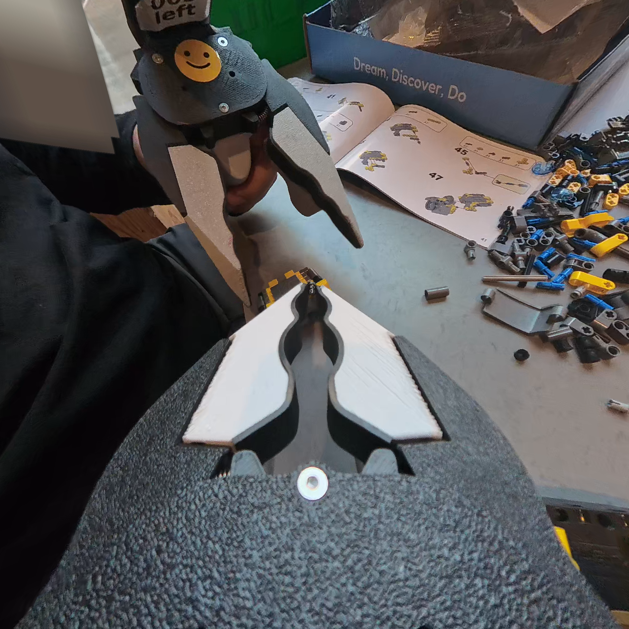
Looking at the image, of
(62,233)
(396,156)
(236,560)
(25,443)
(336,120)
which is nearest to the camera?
(236,560)

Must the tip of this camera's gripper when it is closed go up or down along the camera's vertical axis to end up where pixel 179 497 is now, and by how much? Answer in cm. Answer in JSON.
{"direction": "down", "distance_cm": 4.8}

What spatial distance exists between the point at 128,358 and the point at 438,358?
0.231 metres

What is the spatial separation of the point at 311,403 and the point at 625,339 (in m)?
0.206

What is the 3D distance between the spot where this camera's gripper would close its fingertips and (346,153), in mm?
223

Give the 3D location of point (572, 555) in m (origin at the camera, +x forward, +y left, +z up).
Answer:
(0.111, -0.109, -0.101)

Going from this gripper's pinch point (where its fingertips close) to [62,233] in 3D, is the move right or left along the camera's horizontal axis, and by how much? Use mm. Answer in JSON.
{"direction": "left", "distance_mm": 205}

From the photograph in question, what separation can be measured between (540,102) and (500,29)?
72 millimetres

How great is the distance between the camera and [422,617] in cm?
3.7

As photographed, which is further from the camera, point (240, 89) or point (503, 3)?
point (503, 3)

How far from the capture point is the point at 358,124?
11.80 inches

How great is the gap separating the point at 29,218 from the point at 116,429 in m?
0.177

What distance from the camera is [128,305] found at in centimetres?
22.2

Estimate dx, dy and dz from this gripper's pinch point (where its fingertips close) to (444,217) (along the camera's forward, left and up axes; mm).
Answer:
(86, -118, 74)

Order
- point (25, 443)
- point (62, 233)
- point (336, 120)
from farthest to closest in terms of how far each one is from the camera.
1. point (336, 120)
2. point (62, 233)
3. point (25, 443)

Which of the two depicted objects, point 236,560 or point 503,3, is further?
point 503,3

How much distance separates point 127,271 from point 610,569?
13.71 inches

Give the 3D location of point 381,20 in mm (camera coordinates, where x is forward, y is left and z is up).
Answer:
(308, -78, 343)

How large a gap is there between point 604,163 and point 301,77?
15.19 inches

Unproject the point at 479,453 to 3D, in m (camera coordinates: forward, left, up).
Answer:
(0.061, -0.038, -0.032)

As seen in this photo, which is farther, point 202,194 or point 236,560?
point 202,194

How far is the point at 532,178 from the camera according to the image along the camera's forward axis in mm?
242

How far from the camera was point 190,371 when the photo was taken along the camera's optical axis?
0.270 feet

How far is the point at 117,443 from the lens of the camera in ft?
0.640

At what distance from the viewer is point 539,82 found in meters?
0.220

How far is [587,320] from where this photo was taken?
179 mm

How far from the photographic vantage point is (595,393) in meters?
0.163
